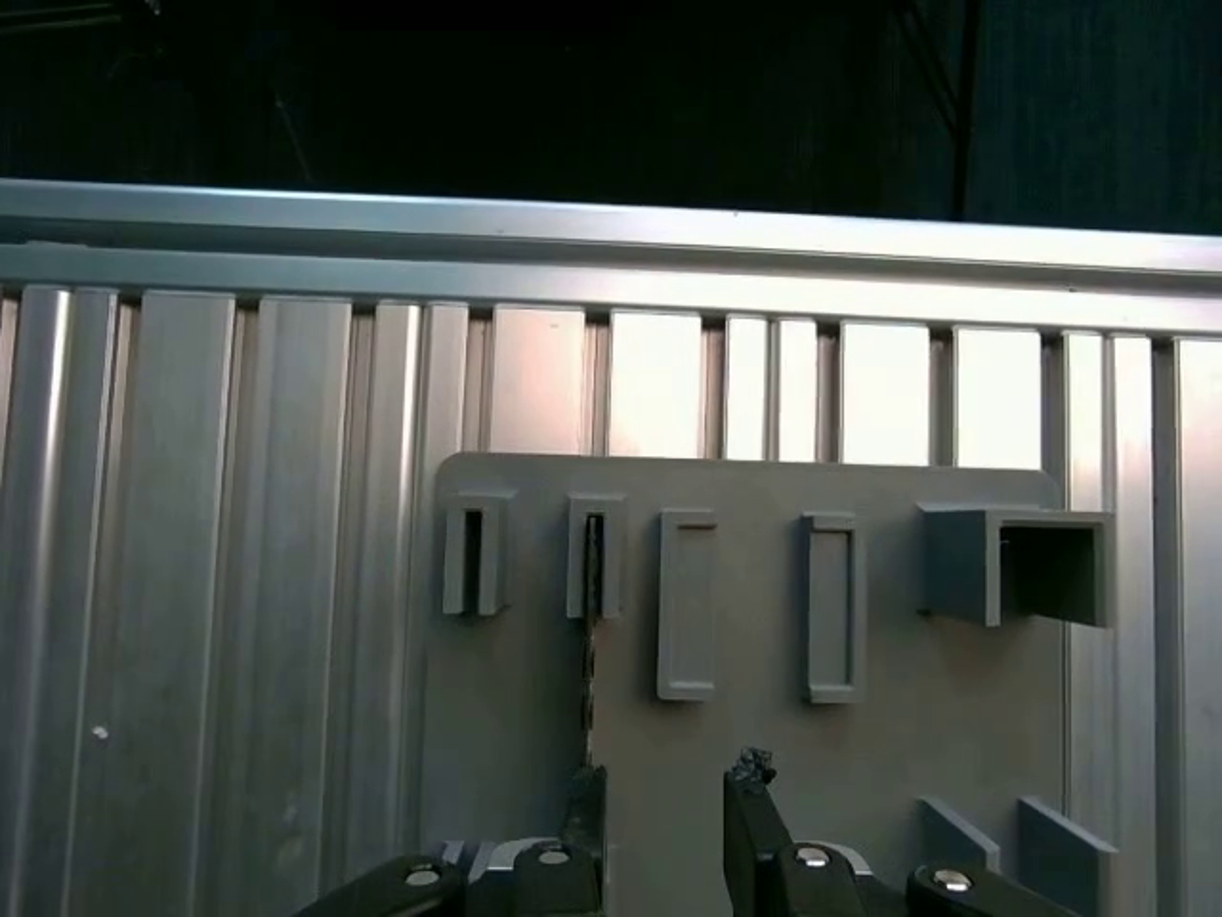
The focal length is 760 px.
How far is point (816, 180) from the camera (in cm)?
108.7
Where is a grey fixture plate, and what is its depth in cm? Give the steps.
Location: (951, 717)
Opposite edges: (428, 680), (1063, 700)
Apparent span = √((1063 − 428)² + (700 − 680)²) = 635 px
True span ≈ 20.9 cm
Distance = focal length × true span / apparent span = 760 × 20.9 / 635 = 25.0 cm
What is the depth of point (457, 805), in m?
0.24
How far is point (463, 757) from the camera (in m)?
0.24
